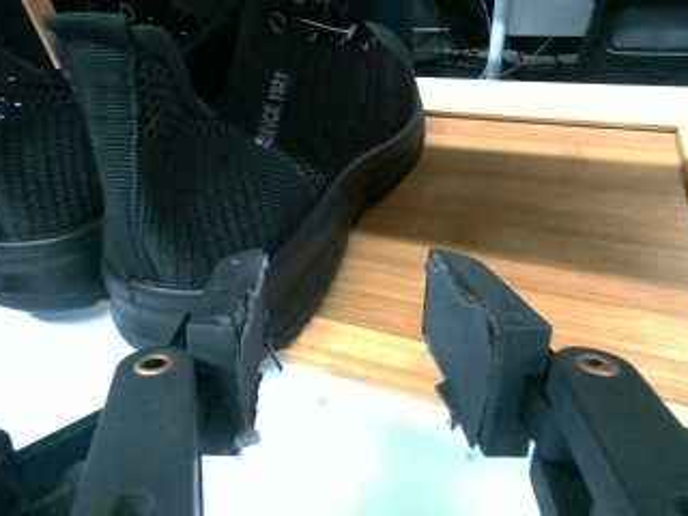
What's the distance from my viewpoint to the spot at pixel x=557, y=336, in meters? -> 0.187
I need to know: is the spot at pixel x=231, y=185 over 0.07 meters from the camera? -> yes
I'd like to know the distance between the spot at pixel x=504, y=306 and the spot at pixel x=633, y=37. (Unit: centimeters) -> 114.6
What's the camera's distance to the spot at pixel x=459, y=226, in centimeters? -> 23.9
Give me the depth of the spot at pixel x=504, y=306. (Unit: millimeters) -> 81
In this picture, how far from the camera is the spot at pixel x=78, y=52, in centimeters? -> 11.9
